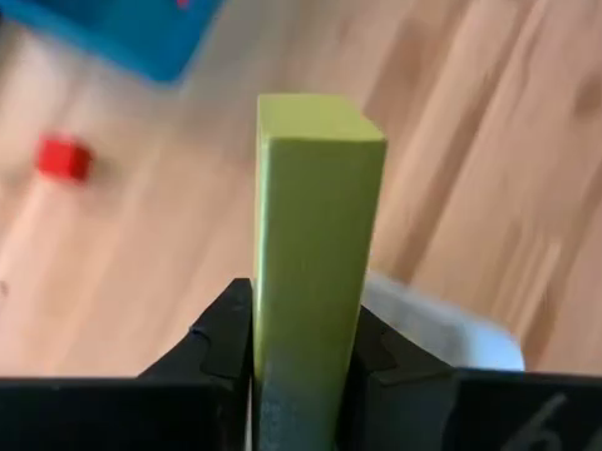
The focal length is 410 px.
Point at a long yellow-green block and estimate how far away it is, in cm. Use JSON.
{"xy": [321, 145], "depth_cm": 5.3}
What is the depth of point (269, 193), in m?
0.055
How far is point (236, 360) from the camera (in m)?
0.064
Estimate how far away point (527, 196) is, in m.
0.304
